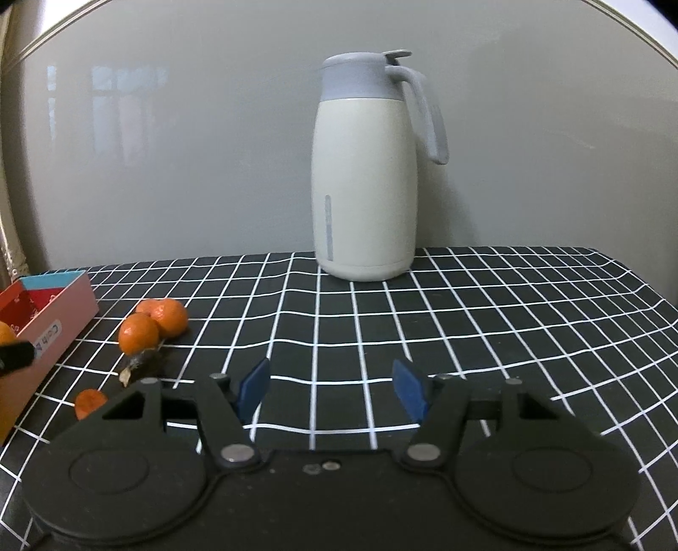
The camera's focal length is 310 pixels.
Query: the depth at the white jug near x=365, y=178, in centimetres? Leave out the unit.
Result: 32.2
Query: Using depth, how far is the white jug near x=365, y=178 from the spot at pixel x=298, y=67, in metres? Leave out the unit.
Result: 0.228
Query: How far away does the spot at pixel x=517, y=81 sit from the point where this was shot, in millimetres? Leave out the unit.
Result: 363
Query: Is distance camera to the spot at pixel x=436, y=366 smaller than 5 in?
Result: no
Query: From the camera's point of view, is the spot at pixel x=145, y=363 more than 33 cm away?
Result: no
